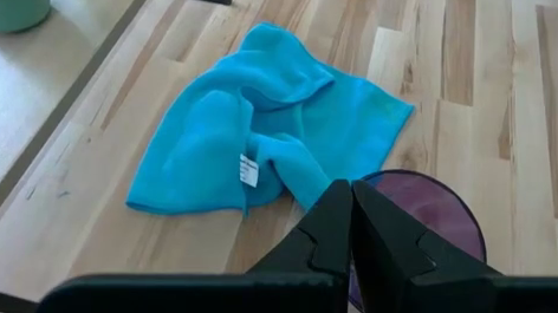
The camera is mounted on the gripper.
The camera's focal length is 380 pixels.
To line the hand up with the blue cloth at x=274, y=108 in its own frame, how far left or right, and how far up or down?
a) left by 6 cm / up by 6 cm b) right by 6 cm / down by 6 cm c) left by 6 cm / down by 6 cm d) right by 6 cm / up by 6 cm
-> c) left by 6 cm / down by 6 cm
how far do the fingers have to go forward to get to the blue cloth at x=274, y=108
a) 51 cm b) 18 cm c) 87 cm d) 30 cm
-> d) 30 cm
